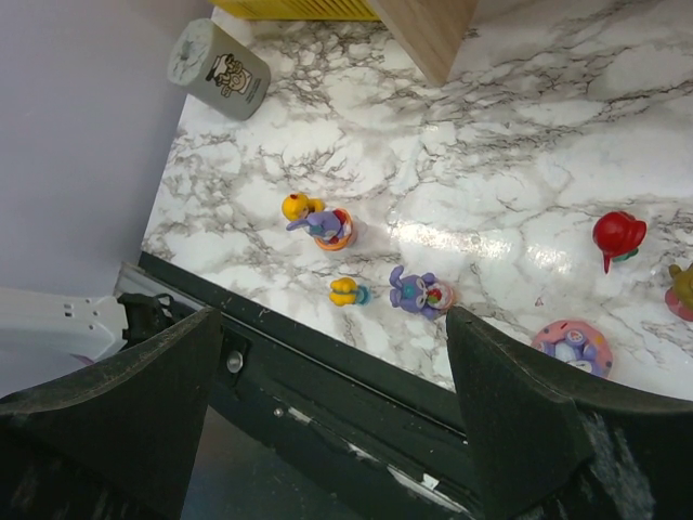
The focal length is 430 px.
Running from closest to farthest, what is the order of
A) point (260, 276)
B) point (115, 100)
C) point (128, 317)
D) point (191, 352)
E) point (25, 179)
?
1. point (191, 352)
2. point (128, 317)
3. point (260, 276)
4. point (25, 179)
5. point (115, 100)

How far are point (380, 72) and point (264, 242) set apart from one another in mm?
275

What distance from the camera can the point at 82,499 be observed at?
74 mm

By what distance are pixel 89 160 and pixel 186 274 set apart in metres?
0.262

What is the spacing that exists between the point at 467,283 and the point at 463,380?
1.029 ft

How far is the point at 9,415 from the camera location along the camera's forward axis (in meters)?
0.061

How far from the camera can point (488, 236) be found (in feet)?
1.397

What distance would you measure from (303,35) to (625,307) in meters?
0.559

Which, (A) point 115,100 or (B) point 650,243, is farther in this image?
(A) point 115,100

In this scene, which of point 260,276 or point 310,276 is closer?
point 310,276

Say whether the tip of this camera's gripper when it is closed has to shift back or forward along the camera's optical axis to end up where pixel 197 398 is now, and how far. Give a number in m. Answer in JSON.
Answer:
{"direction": "back", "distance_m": 0.021}

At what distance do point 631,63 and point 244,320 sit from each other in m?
0.532

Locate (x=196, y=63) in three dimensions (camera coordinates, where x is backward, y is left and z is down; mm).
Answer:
(-577, 209, -272)

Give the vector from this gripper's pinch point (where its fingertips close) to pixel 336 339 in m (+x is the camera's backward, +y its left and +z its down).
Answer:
(-0.361, 0.010, 0.073)

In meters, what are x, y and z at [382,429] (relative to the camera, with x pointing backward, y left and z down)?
(-0.455, -0.036, 0.180)

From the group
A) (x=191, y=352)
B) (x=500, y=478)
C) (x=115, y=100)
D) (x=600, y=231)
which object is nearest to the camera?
(x=500, y=478)

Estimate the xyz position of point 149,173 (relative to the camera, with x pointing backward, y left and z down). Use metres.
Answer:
(-0.806, 0.381, -0.169)

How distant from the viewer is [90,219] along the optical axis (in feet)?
2.440

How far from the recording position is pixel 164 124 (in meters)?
0.804

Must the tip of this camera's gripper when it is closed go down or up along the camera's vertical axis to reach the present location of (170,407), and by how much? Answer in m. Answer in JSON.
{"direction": "down", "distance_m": 0.018}

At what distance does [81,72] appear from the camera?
2.230 ft

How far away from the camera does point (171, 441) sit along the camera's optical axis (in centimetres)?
10.8

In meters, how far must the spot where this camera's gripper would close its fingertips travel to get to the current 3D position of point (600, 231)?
0.277

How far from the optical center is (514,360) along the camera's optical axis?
0.095 m

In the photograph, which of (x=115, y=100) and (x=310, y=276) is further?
(x=115, y=100)

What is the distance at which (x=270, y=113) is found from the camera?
0.647 m

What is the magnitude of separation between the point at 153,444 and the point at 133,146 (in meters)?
0.799
